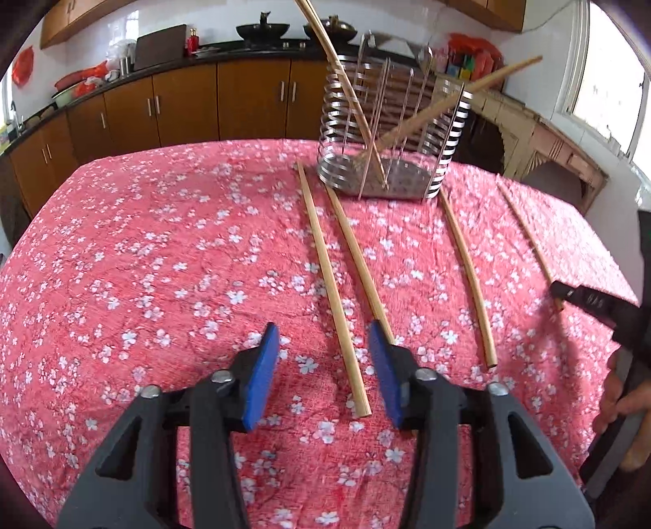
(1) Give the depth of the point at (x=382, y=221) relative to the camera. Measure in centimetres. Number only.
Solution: 22.0
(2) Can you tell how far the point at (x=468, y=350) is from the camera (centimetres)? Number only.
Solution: 14.1
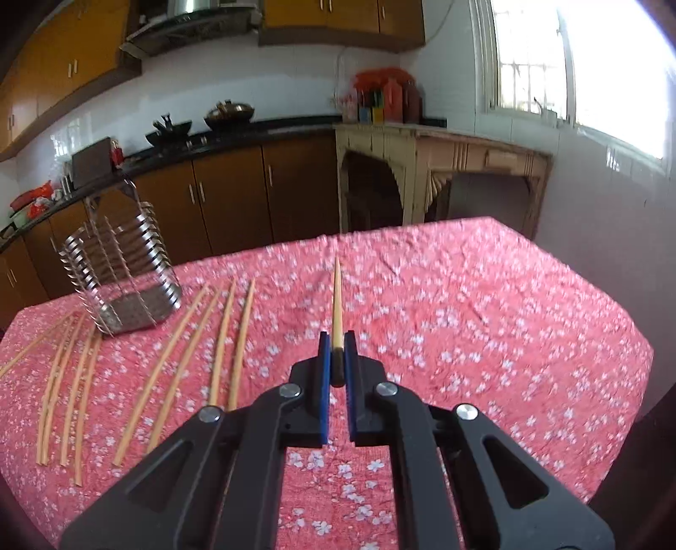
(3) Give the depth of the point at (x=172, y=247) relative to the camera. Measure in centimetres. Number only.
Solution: 126.3
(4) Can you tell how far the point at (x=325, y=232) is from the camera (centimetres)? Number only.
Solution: 156.0
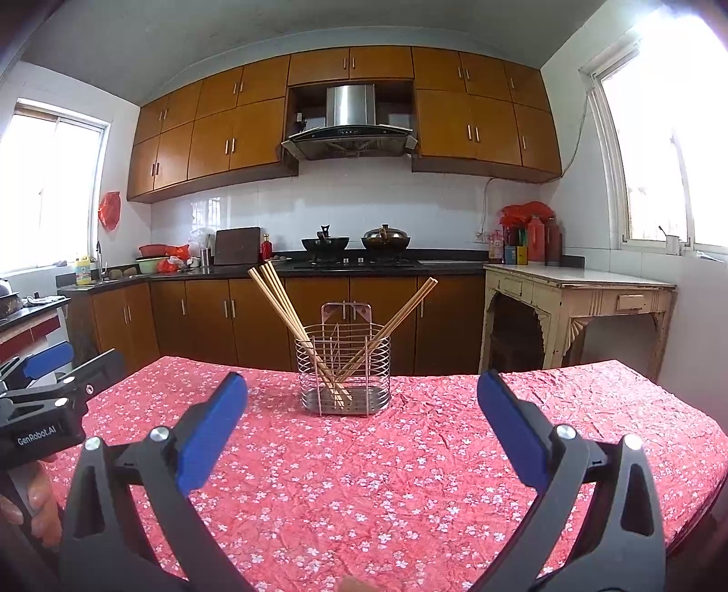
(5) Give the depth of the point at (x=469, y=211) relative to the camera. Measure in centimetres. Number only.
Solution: 195.6
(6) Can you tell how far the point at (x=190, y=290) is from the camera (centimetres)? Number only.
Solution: 159.2
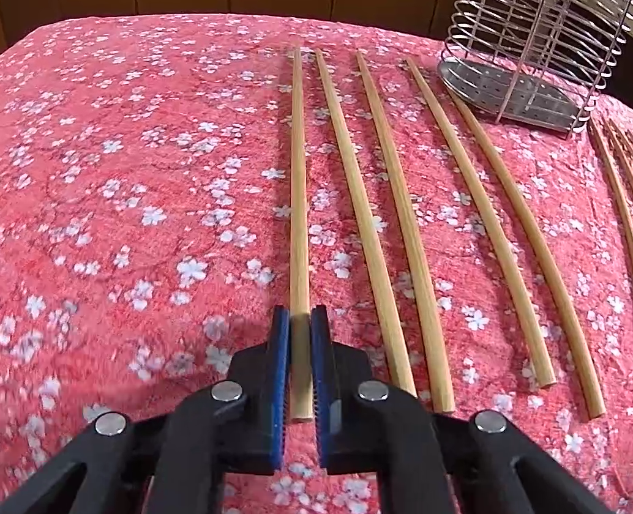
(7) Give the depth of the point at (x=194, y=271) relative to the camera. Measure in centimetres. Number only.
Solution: 13.9
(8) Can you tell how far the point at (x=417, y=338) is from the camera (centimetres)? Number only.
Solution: 13.3
